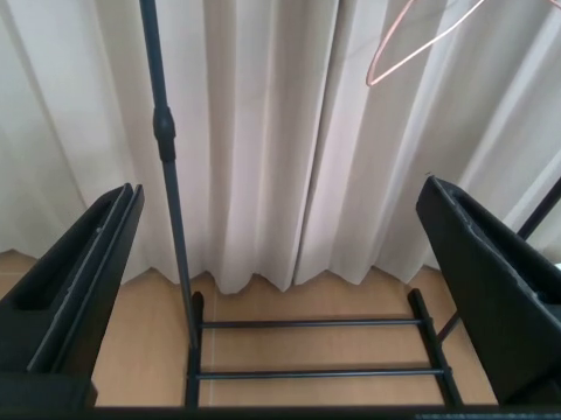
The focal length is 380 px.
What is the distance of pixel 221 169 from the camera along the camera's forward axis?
97.0 centimetres

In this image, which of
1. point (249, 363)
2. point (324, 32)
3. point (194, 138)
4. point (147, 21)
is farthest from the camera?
point (249, 363)

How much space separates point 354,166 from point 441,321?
67.4 centimetres

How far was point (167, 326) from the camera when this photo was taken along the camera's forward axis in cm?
124.8

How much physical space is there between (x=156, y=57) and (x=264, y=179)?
0.59 metres

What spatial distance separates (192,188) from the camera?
3.406 ft

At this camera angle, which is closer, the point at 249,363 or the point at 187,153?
the point at 187,153

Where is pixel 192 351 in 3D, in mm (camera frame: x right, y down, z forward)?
(-272, 436, 1154)

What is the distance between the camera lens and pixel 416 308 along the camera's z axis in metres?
1.36

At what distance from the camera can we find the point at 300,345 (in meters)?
1.24

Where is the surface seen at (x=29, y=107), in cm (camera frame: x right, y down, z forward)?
(-58.8, -24.1, 85.0)

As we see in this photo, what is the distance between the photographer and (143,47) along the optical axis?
0.74 m

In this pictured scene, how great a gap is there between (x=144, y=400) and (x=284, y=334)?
0.47 metres

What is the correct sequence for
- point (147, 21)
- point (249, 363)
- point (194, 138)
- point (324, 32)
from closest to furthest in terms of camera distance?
point (147, 21), point (324, 32), point (194, 138), point (249, 363)

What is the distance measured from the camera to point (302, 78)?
0.82m

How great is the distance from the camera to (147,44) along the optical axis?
49.5 centimetres

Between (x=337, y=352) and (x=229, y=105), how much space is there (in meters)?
0.85

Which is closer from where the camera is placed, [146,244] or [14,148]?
[14,148]

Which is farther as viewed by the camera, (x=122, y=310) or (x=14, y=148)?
(x=122, y=310)

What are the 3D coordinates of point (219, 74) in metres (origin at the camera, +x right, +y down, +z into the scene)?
(-0.130, -0.287, 0.797)

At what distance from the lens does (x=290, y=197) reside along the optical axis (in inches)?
41.56

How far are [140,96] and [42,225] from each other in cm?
68.0

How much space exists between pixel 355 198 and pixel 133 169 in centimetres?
63.4
